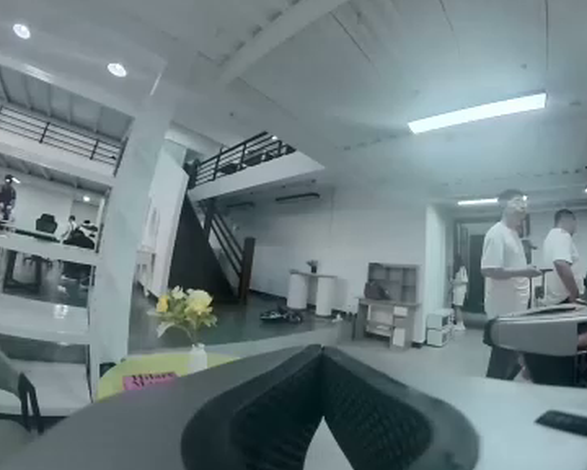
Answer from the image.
Prompt: Estimate the distance between the camera and pixel x=380, y=123. (in cm)
Response: About 266 cm

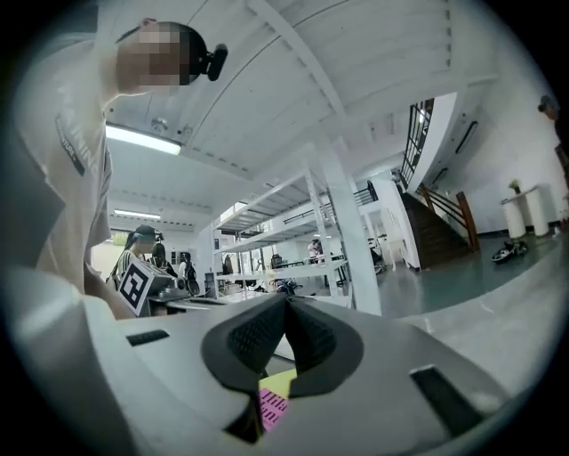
Prompt: Estimate the distance between the camera and pixel x=257, y=112. (in cm)
Response: About 141 cm

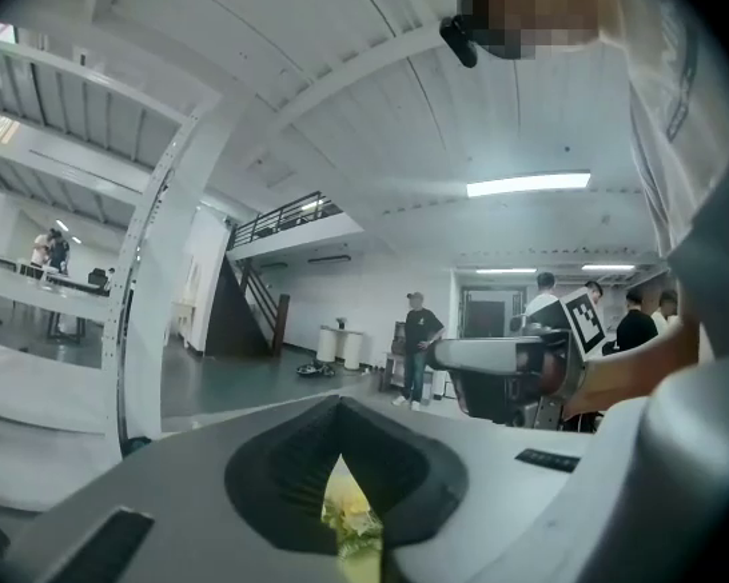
Prompt: Estimate the distance between the camera and pixel x=188, y=134. (in cm)
Response: About 55 cm

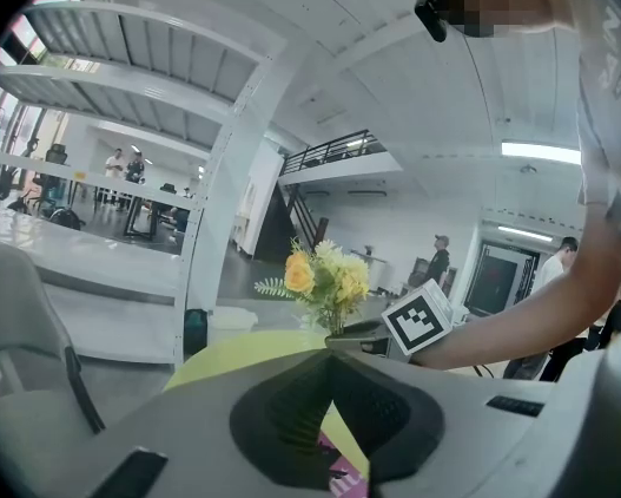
Prompt: Estimate the distance between the camera and pixel x=369, y=241. (in cm)
Response: About 444 cm

